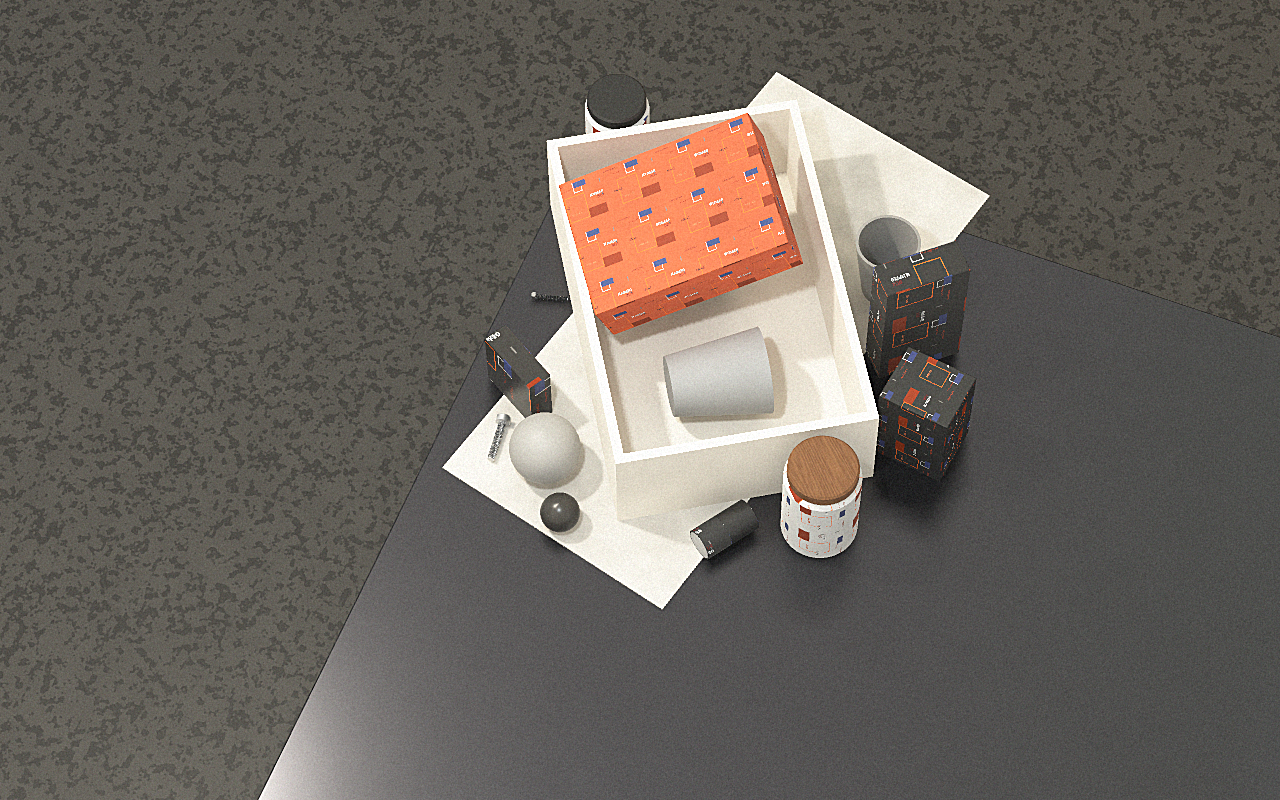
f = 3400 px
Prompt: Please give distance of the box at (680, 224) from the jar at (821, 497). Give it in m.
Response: 0.32

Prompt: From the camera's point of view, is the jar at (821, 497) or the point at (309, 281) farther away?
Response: point at (309, 281)

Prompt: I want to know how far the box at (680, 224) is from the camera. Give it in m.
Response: 3.35

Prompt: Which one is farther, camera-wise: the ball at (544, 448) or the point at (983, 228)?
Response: point at (983, 228)

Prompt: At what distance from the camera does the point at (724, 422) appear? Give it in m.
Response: 3.42

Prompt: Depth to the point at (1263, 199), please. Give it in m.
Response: 4.43

